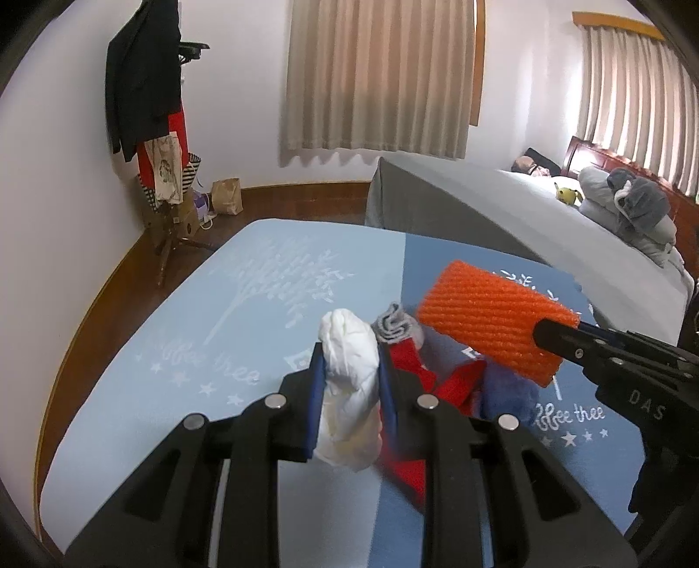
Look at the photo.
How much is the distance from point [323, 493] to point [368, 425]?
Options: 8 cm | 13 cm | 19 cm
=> 8 cm
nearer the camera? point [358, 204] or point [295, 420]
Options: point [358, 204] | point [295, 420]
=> point [295, 420]
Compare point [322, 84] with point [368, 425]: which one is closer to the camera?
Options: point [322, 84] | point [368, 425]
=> point [368, 425]
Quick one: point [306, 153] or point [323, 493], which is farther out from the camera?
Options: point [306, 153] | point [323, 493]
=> point [306, 153]
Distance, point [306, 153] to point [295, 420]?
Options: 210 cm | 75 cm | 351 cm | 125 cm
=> 210 cm
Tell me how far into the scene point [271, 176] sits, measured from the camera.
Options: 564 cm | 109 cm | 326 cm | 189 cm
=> 189 cm
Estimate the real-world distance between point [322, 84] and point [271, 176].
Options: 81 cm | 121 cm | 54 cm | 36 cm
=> 81 cm
